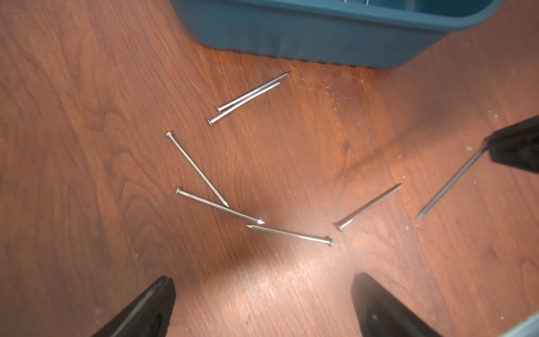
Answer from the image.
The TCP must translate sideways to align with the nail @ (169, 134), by 8.0cm left.
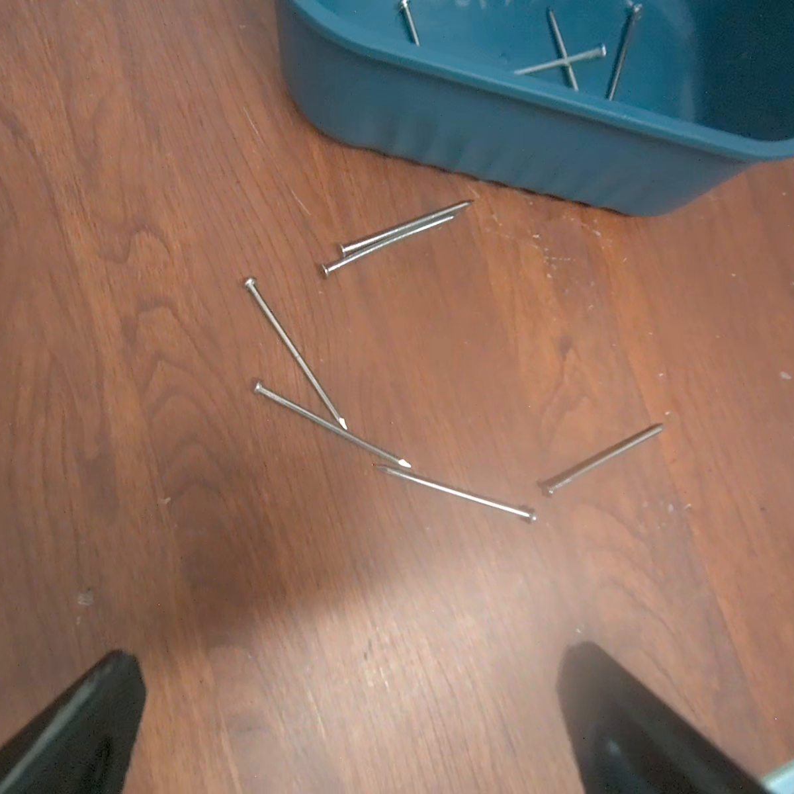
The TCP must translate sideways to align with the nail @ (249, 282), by 4.8cm left.
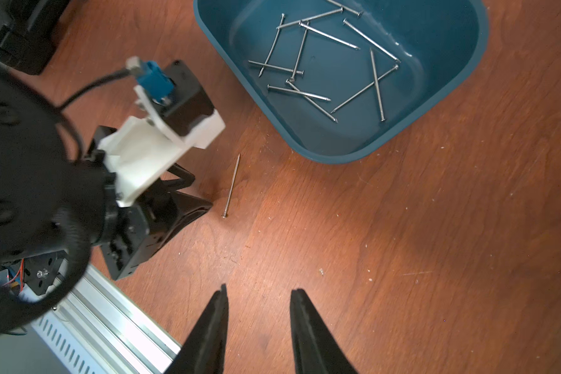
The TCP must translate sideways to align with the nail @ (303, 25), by 4.6cm right.
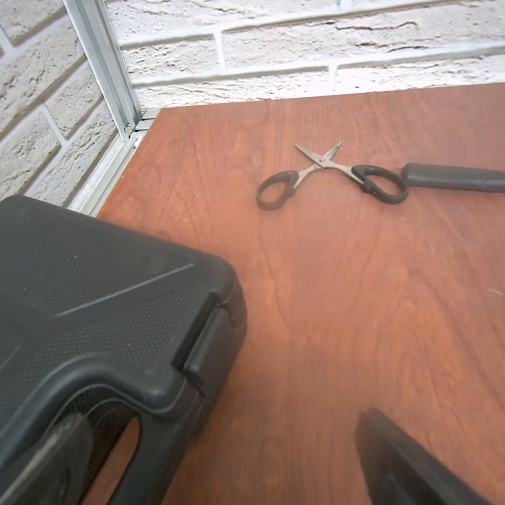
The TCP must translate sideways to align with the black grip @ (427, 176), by 16.3cm right.
